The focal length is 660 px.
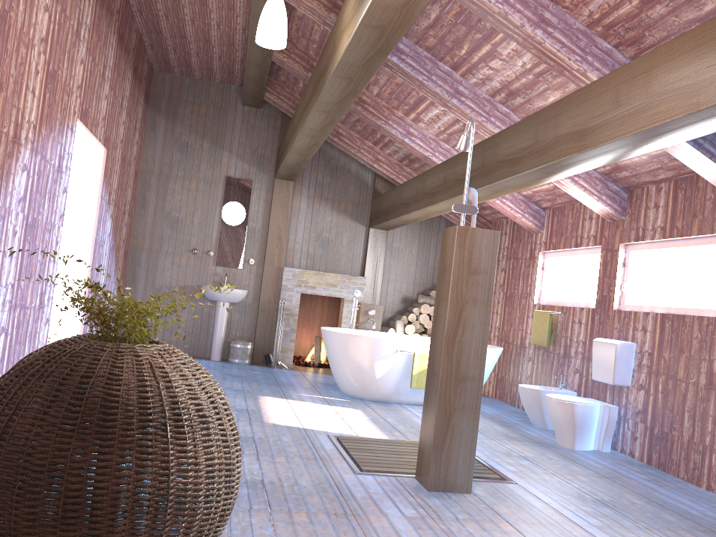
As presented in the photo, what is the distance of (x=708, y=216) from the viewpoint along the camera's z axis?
4.74 meters

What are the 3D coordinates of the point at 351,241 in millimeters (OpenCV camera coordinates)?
(-87, -371, 9148)

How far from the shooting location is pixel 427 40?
5.28 m

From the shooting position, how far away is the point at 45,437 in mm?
2001

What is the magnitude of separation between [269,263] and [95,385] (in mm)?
6736

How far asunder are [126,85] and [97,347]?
5415mm

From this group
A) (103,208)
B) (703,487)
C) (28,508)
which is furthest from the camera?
(103,208)

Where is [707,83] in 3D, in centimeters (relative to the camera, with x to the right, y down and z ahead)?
(149, -79, 282)

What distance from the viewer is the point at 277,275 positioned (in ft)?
29.0

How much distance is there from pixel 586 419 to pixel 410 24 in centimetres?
344

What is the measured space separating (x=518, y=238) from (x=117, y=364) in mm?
6355

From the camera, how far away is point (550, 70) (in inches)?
185

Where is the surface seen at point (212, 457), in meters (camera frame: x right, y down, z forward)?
(-0.49, 0.63, 2.22)

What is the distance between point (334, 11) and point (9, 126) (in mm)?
2684

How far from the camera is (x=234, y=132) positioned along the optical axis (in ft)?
29.1

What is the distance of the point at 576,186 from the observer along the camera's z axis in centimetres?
569

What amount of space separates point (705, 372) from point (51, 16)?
4937 millimetres

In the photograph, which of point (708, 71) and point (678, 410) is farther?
point (678, 410)

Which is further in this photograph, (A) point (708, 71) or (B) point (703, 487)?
(B) point (703, 487)

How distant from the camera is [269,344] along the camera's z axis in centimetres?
880

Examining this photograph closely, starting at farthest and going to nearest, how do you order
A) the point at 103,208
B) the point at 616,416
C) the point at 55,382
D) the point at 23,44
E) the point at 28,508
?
the point at 103,208 > the point at 616,416 > the point at 23,44 > the point at 55,382 > the point at 28,508

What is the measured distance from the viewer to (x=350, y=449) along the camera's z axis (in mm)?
4378

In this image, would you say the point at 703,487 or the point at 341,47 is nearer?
the point at 341,47
